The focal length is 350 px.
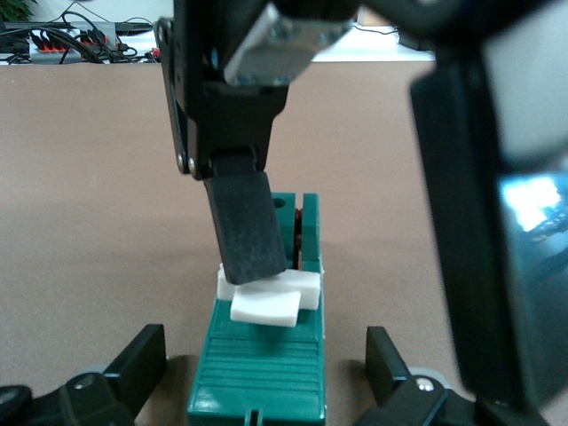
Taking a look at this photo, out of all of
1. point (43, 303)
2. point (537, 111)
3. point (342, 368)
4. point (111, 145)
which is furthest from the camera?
point (111, 145)

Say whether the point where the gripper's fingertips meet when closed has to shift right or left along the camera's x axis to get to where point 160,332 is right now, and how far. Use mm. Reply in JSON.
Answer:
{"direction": "left", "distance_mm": 44}

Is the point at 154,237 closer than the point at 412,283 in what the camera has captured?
No

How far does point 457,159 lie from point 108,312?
0.562 feet

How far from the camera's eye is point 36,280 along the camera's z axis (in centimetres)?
18.9

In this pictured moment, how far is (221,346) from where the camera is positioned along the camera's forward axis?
11.9 cm

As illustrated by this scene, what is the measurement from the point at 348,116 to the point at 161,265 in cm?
28.3

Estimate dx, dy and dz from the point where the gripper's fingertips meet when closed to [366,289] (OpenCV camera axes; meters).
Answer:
(0.053, -0.023, 0.018)

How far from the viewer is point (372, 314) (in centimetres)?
16.9

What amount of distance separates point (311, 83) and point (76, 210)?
0.38 m

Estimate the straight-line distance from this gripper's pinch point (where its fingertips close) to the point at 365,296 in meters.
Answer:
0.06

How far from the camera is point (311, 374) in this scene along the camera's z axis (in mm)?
111

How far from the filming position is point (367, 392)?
0.14 meters

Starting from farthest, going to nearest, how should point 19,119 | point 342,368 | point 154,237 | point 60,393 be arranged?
point 19,119 → point 154,237 → point 342,368 → point 60,393

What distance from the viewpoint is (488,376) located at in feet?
0.25

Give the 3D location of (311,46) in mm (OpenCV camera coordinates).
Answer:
(6, -42, 84)

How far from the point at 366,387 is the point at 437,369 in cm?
3.2

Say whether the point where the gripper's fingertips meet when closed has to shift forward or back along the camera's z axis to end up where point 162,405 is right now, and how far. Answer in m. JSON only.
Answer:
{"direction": "back", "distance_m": 0.030}

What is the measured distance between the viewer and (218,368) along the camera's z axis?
0.371ft

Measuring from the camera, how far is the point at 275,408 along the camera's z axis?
4.04 inches

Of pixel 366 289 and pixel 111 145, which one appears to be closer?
pixel 366 289

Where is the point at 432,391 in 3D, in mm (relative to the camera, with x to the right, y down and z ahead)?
(43, 52, 101)

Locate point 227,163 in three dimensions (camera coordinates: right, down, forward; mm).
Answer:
(-21, -19, 120)

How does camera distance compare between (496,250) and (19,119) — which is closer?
(496,250)

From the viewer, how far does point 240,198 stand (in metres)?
0.12

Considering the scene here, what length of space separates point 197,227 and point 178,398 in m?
0.11

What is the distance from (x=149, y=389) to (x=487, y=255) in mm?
130
